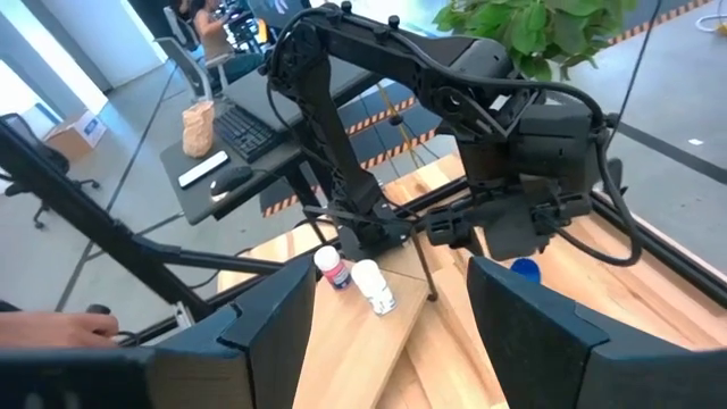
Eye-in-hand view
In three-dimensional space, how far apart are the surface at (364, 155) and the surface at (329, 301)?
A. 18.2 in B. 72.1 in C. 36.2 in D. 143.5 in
B

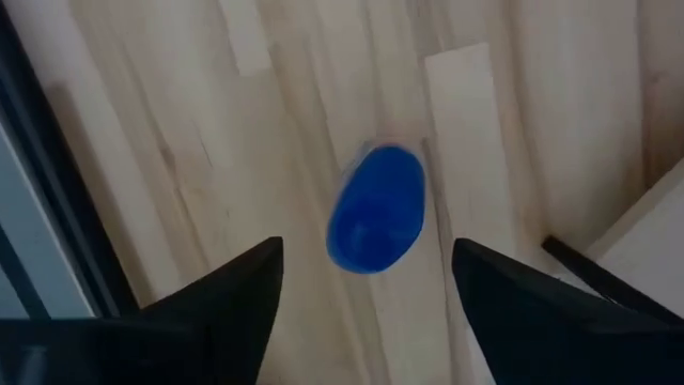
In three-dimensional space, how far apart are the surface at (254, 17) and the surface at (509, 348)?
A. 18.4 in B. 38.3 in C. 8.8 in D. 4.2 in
C

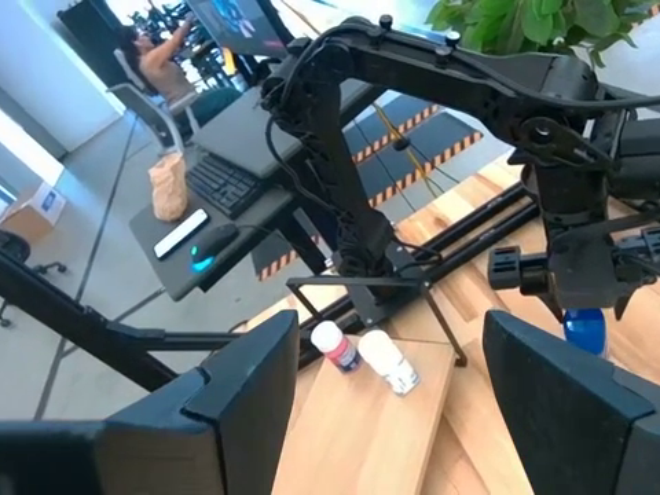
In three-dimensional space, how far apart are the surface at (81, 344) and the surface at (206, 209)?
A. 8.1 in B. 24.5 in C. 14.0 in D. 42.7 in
B

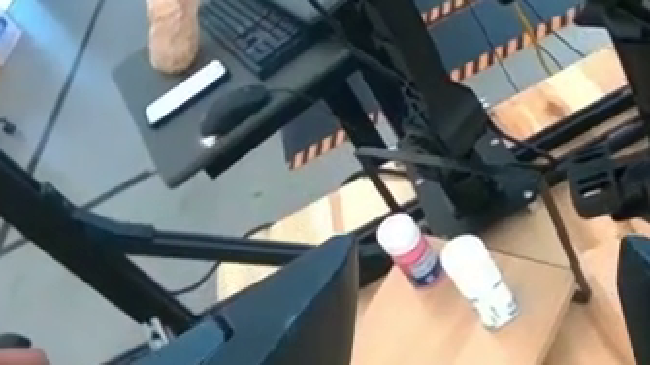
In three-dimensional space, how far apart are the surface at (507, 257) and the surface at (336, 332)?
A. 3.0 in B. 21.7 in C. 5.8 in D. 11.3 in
B

